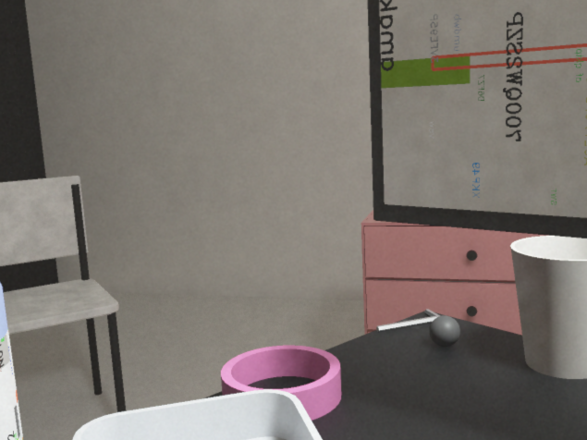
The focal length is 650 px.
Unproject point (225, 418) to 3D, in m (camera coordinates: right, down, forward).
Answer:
(-0.045, 0.131, 0.431)

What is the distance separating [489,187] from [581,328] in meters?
0.181

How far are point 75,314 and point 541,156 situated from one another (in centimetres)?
193.2

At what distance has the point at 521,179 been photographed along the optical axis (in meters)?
0.370

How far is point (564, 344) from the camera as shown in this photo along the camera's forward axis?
49.7 centimetres

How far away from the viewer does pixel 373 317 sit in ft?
5.836

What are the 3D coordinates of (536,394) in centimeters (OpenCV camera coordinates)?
(18.3, 13.1, 48.3)

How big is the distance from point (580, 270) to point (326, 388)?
0.208 metres

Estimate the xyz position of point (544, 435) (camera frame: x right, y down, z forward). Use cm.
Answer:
(16.6, 14.3, 42.4)

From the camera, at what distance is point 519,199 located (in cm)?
37.3

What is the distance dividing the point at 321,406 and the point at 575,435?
0.172 metres

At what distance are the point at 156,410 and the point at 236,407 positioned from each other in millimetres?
51

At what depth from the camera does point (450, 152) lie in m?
0.394

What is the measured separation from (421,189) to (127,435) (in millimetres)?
244

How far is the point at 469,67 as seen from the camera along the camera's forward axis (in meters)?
0.378

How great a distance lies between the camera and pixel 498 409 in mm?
462

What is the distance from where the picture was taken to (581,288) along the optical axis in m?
0.480

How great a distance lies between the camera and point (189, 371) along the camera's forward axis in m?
2.719
